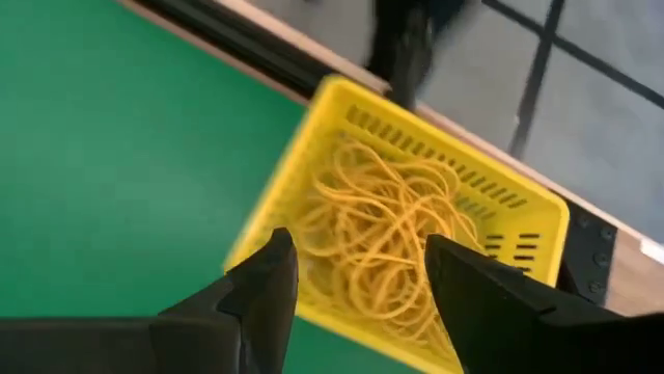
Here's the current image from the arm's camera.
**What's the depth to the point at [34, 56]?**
19.9 cm

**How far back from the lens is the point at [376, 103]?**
17.6 cm

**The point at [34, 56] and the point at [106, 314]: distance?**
15.9 cm

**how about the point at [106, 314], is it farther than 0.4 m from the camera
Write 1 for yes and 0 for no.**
0

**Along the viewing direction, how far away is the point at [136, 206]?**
19.0 cm

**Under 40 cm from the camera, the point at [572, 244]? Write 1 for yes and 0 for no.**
1

